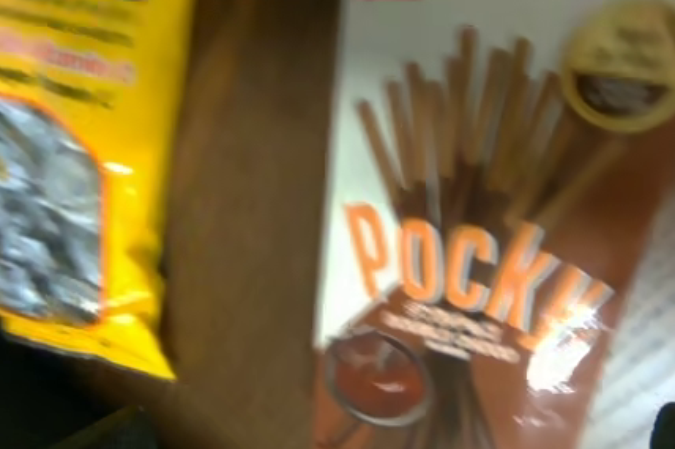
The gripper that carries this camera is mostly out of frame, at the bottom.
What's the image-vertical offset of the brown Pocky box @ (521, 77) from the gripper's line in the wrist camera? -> Just 0.06 m up.
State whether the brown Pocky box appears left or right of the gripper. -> I'm going with right.
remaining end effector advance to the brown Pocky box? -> The brown Pocky box is 0.04 m ahead.
